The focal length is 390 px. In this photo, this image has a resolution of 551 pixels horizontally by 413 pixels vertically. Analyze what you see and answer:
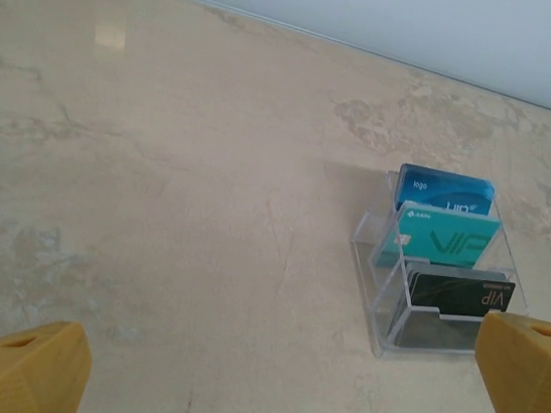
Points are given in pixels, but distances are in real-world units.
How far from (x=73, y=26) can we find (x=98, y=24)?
0.025m

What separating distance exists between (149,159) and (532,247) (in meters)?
0.384

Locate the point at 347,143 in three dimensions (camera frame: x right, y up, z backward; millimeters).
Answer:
(74, 65, -403)

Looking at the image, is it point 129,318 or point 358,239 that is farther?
point 358,239

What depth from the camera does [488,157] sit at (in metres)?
0.481

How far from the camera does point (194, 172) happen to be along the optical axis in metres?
0.314

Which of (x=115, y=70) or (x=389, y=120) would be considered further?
(x=389, y=120)

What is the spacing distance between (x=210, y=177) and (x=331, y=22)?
0.417m

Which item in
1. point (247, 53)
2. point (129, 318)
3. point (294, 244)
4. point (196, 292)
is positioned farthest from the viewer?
point (247, 53)

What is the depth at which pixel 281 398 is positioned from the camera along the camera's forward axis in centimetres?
23.5

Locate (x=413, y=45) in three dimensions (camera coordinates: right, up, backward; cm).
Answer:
(23.0, 26.7, -64.0)

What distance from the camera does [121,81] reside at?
13.66 inches

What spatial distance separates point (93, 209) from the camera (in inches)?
10.46

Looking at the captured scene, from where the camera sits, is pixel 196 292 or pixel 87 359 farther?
pixel 196 292

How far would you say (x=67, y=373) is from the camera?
8.8 cm

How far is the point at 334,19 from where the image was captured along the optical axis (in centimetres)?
60.1

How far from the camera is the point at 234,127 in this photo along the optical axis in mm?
360

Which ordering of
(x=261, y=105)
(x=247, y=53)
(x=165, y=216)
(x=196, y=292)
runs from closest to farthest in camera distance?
(x=196, y=292)
(x=165, y=216)
(x=261, y=105)
(x=247, y=53)

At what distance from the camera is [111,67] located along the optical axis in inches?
13.89

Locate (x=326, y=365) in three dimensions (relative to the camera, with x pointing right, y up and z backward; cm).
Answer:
(3.3, -10.2, -25.7)

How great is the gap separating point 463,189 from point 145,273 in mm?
242

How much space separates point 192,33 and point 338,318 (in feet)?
1.109

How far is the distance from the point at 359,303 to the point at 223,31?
1.120ft
